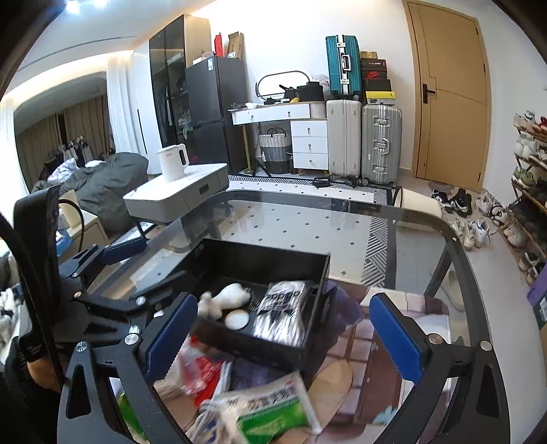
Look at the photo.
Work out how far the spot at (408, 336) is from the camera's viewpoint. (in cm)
Approximately 6.5 centimetres.

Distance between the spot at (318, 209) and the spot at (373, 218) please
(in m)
Roughly 0.135 metres in a straight line.

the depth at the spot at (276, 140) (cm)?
Somewhere near 193.6 centimetres.

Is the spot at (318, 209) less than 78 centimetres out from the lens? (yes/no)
yes

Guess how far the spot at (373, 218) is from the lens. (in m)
Somewhere near 0.459 metres.

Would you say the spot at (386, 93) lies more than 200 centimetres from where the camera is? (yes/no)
no

